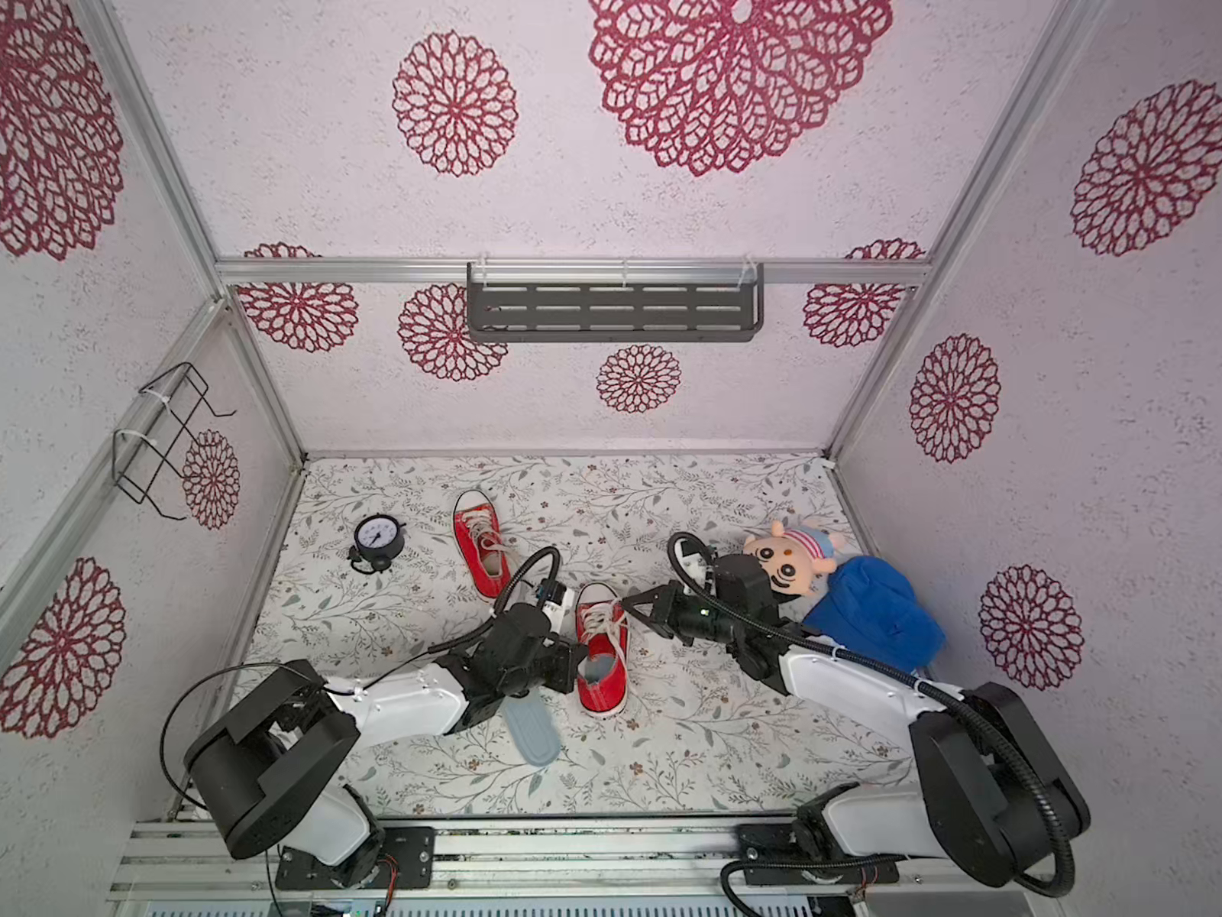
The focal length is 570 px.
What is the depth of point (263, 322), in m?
1.033
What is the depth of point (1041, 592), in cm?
77.5
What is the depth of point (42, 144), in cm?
63.7
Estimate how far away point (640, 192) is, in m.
0.870
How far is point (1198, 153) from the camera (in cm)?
58.5
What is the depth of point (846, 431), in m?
1.213
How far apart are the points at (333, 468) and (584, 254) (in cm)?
67.3
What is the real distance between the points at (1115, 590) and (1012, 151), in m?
0.612
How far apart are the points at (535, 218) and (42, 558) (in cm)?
78.9
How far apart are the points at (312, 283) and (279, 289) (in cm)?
5.9
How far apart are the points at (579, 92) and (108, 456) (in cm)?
77.9
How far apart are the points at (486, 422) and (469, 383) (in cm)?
10.7
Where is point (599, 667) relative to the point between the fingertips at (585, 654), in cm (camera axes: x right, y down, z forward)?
1.8, 0.7, -4.5
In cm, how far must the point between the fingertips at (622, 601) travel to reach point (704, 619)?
14.1
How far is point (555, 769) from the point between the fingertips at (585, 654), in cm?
16.9
